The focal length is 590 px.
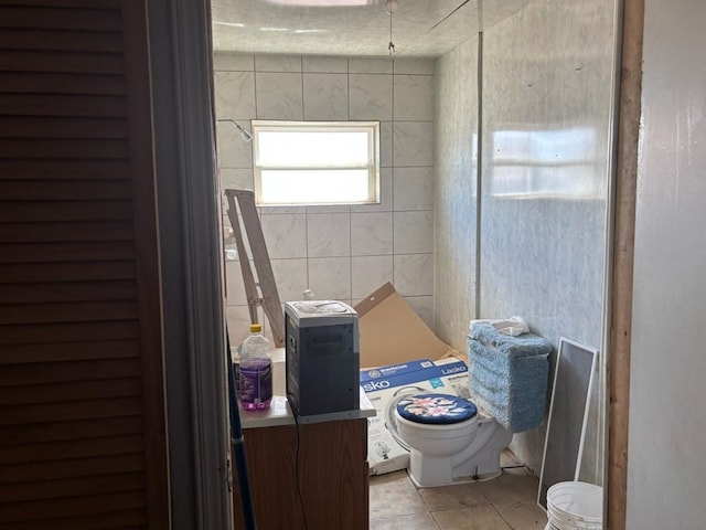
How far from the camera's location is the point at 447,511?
268 cm

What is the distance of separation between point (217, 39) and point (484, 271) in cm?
210

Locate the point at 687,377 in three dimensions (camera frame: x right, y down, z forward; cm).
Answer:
(68, 23, 121)

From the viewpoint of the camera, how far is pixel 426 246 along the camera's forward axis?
4.41 m

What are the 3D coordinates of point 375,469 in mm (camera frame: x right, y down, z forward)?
(115, 1040, 3012)

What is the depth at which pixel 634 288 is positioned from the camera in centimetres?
135

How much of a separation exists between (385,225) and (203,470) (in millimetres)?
3362

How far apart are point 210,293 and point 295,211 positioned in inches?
125

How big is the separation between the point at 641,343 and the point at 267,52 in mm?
3259

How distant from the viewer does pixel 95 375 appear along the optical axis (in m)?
0.94

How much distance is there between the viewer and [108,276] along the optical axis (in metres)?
0.92

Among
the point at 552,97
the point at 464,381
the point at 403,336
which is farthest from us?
the point at 403,336

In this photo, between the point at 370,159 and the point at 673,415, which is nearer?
the point at 673,415

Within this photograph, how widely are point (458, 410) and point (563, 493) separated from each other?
0.66m

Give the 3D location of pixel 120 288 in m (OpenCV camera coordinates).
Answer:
(-0.36, 0.04, 0.93)

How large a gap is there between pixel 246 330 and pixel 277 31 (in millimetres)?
1706

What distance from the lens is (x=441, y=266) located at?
4.26m

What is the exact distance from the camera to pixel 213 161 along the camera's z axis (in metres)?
1.01

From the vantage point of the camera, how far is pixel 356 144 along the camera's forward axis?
4.31 meters

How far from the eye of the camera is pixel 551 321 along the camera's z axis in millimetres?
2732

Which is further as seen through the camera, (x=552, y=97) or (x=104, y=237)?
(x=552, y=97)

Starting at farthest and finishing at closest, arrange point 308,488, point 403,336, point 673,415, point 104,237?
point 403,336 → point 308,488 → point 673,415 → point 104,237
